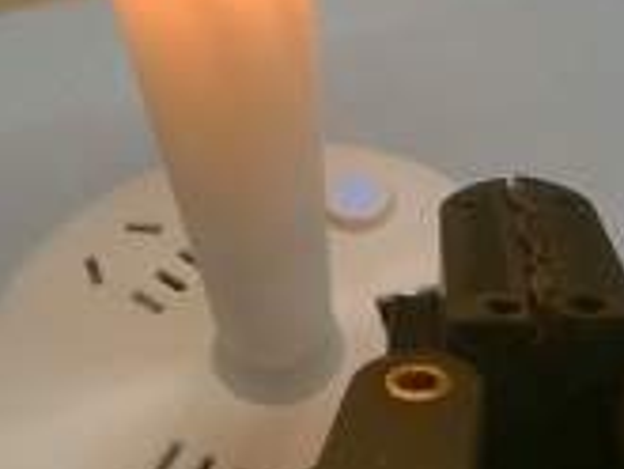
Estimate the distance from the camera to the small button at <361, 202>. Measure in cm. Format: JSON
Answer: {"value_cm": 17.7}
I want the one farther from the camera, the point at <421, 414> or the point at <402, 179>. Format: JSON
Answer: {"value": "point at <402, 179>"}
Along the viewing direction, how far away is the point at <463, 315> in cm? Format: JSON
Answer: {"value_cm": 7.8}
